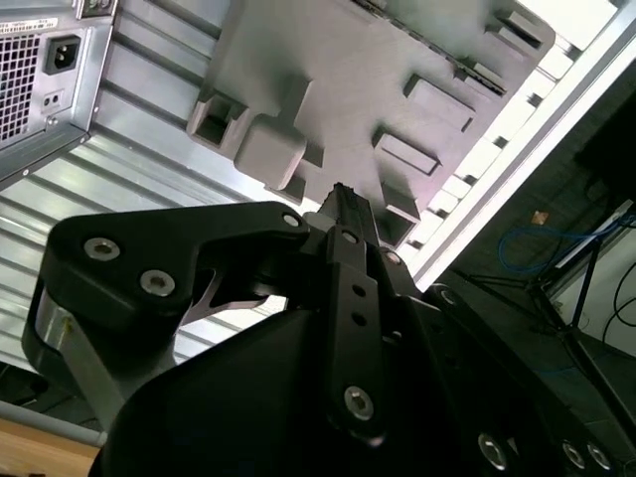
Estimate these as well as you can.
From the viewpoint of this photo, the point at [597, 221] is 1269 mm away.
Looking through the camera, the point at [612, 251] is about 1188 mm away.
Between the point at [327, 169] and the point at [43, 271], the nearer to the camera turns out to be the point at [43, 271].
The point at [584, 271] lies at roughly 1207 mm from the camera.
